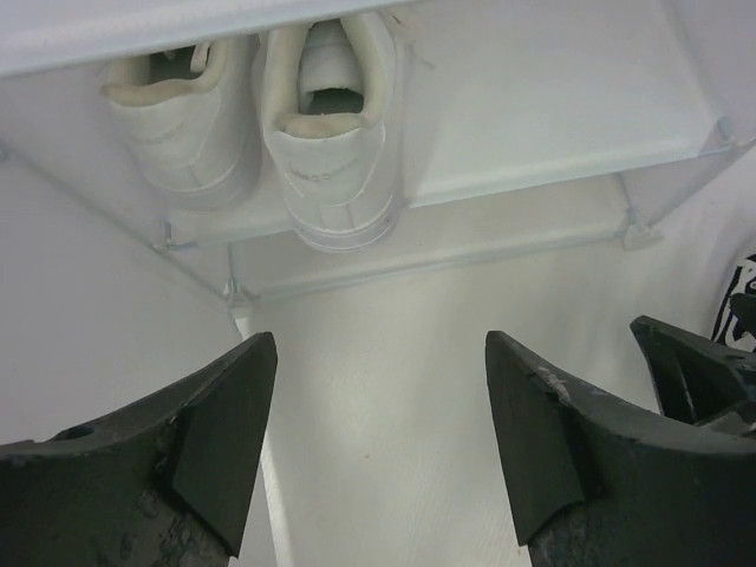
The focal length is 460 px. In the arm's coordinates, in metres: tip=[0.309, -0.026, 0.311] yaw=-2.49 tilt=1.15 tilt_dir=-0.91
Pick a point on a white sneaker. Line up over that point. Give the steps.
White sneaker: pixel (182, 100)
Spot straight below the gripper: (389, 387)
Gap right in the picture ≈ -0.098 m
Gap up in the picture ≈ 0.126 m
Picture right, in the arm's axes = (cos(yaw), sin(yaw)) = (cos(-2.49), sin(-2.49)) = (-0.795, -0.606)
Picture up, in the arm's axes = (-sin(yaw), cos(yaw)) = (0.606, -0.795)
Move = gap right × picture right + gap up × picture up = -0.098 × (-0.795, -0.606) + 0.126 × (0.606, -0.795) = (0.154, -0.041) m
New position = tip + move = (0.309, -0.026) + (0.154, -0.041) = (0.463, -0.067) m
Distance to move = √(0.154² + (-0.041)²) = 0.159 m
Lined up before the move (within 0.02 m)? 0.159 ≥ 0.02, so no
